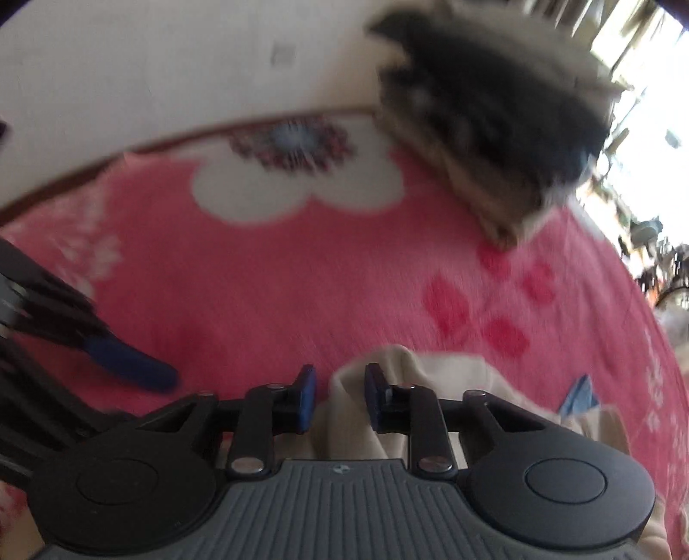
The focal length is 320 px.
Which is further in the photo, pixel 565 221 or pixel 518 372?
pixel 565 221

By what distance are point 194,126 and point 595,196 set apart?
2428 millimetres

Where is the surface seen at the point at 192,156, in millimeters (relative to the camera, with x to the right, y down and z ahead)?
(-134, -123, 238)

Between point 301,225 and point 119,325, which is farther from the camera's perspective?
point 301,225

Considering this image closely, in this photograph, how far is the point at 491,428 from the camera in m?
0.068

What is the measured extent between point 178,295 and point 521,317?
0.266 m

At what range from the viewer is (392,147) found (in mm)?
319

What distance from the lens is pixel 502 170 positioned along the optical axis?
0.828ft

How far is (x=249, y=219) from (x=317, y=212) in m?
0.052

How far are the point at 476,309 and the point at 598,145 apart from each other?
0.178 metres

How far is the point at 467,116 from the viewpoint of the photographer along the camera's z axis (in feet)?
0.809

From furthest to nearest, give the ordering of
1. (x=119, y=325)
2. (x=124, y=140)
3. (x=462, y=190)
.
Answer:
(x=124, y=140), (x=462, y=190), (x=119, y=325)

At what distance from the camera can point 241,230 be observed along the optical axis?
0.682ft

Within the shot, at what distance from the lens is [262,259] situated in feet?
0.661

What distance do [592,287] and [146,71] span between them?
1076mm

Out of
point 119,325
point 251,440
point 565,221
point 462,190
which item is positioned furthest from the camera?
point 565,221

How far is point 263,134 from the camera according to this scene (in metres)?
0.278

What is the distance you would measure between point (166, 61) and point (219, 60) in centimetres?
16.5

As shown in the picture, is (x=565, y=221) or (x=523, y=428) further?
(x=565, y=221)

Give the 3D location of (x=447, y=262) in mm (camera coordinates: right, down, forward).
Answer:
(82, -30, 253)

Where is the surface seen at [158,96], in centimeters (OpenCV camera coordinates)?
(-54.2, -58.1, 67.7)

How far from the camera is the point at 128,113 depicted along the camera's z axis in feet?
2.160

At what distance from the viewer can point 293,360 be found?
17.5cm
